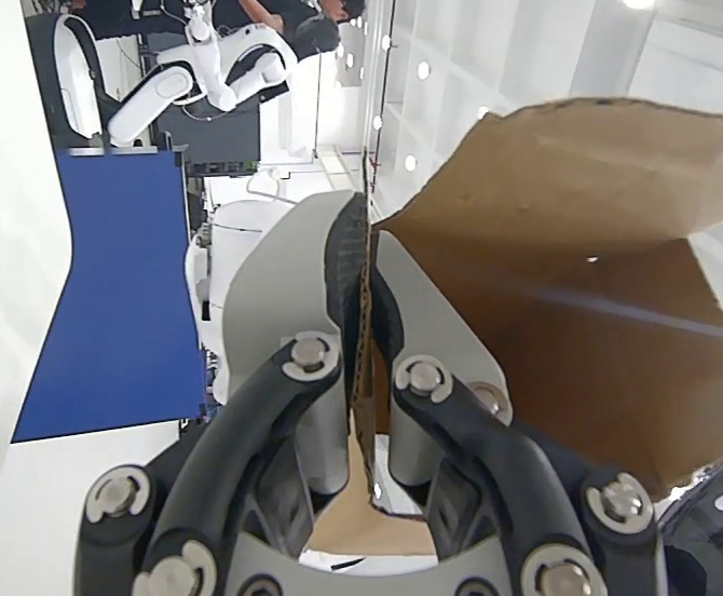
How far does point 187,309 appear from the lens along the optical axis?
116.3 cm

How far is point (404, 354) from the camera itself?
0.10 metres

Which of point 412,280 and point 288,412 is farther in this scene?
point 412,280

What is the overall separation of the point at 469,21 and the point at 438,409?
300.77 inches

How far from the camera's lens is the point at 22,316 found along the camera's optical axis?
0.50 metres

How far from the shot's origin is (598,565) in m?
0.07

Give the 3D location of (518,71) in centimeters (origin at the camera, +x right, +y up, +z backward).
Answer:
(193.0, 276.0, -603.9)

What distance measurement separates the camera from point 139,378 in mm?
1192

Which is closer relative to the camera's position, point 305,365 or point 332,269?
point 305,365

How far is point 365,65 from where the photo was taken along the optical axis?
764.8 centimetres

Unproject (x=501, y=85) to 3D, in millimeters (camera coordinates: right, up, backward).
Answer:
(1778, 2680, -6283)

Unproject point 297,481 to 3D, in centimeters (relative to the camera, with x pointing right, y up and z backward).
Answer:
(-1.1, -3.1, -9.3)

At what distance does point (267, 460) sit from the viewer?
8.2 centimetres

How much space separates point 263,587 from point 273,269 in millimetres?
62

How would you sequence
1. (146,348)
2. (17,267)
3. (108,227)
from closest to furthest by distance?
(17,267) < (108,227) < (146,348)

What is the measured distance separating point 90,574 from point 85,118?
2573mm

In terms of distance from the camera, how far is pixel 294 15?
251.3 cm

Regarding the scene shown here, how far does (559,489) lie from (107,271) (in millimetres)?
1168

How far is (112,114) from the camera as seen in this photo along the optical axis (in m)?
2.55

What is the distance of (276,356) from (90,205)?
1.11 meters

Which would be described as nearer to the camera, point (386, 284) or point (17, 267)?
point (386, 284)

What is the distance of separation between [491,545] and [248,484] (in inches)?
1.36

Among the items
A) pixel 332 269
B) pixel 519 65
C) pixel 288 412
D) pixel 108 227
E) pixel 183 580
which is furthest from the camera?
pixel 519 65
